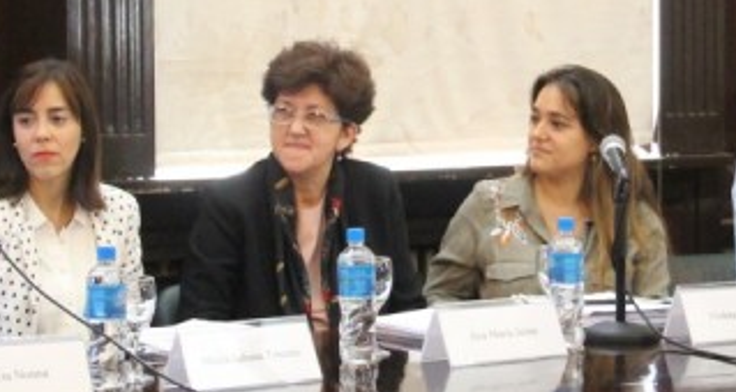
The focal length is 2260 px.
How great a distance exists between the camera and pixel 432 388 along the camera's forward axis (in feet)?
10.4

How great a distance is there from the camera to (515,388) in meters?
3.16

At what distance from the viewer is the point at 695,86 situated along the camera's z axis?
19.4ft

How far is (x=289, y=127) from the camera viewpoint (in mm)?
4135

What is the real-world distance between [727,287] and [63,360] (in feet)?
3.85

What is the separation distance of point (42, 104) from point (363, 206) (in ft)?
2.04

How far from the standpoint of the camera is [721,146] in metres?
5.96

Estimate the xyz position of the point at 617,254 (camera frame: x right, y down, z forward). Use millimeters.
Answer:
(392, 93, 3547)

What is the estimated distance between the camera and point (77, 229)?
418cm

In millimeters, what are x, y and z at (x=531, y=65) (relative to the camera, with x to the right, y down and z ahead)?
(423, -336, 5824)

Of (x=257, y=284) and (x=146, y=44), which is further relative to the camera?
(x=146, y=44)

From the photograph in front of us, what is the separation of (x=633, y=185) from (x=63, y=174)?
1.07m

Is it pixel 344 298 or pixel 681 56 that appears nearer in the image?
pixel 344 298

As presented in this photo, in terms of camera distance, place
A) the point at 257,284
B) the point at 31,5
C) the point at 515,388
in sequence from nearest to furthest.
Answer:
the point at 515,388, the point at 257,284, the point at 31,5

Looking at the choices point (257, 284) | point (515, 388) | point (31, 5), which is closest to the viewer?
point (515, 388)

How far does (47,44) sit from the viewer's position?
202 inches

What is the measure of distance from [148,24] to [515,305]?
194 centimetres

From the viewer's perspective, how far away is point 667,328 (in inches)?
143

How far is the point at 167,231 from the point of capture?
5259 mm

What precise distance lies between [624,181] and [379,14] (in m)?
2.18

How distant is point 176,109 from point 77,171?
1172 mm

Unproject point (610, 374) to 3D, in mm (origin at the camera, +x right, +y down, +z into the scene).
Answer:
(354, 261, 3289)

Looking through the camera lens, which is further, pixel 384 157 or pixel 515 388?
pixel 384 157
